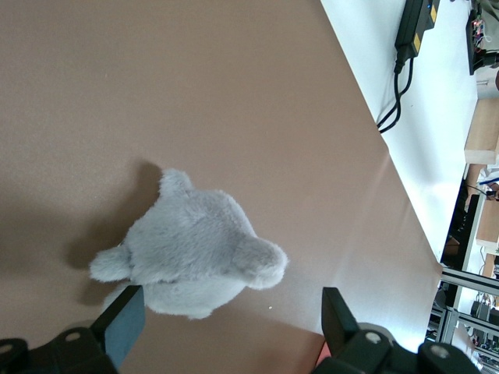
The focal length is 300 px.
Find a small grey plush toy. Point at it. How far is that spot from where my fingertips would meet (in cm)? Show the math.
Where the fingertips would meet: at (232, 304), depth ≈ 16.4 cm
Small grey plush toy: at (195, 251), depth ≈ 19.4 cm
Forward = object depth − fingertip depth = 19.4 − 16.4 = 3.0 cm
Right of the fingertips ≈ -2.6 cm
Down from the fingertips ≈ -2.3 cm
Straight-line distance = √(forward² + right² + down²) = √(3.0² + (-2.6)² + (-2.3)²) = 4.6 cm
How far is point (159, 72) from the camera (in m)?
0.221
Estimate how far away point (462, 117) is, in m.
0.998
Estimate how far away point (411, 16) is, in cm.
52.9
